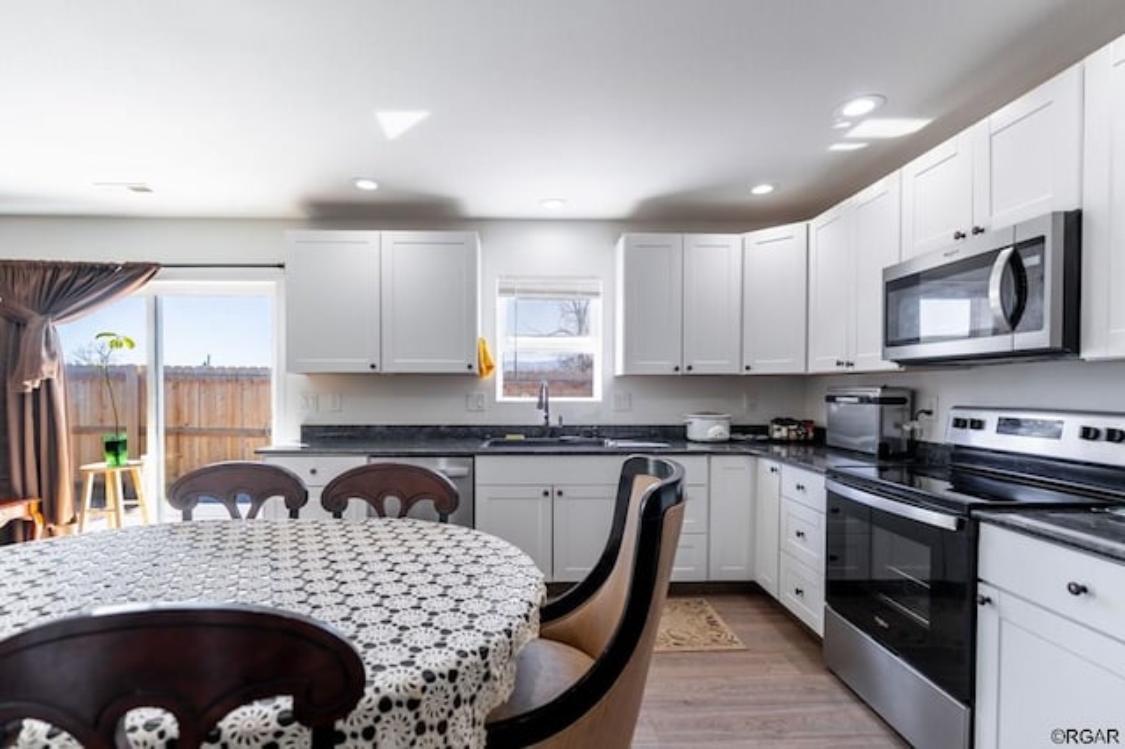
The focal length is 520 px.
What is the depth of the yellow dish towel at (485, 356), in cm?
349.2
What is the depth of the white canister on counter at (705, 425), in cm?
341.4
